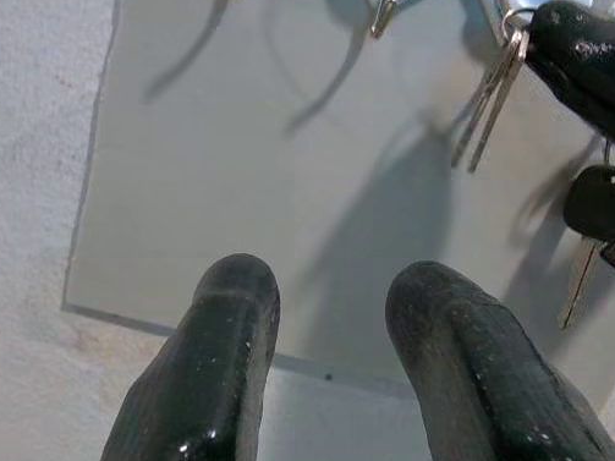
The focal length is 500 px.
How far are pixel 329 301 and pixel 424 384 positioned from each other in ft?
0.558

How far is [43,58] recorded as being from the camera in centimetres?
21.7

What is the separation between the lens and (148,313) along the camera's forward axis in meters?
0.252

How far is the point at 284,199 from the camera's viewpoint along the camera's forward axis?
9.35 inches

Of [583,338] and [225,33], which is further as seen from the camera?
[583,338]

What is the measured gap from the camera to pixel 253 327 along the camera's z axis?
0.074 meters

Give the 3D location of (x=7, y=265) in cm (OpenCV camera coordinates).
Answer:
(-14.9, 1.8, 24.3)

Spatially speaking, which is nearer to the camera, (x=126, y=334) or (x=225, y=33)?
(x=225, y=33)

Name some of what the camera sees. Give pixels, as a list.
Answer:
- keys [489, 84]

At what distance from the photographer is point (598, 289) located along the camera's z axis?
0.845 ft

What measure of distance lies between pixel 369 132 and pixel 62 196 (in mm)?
148

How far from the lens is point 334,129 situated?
0.755ft

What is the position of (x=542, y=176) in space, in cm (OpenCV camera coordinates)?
(11.3, -2.6, 24.1)

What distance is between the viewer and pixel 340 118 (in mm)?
229

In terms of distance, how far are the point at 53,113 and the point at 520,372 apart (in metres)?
0.226

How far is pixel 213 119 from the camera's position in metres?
0.226

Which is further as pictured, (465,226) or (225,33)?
(465,226)

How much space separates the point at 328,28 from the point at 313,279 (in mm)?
117
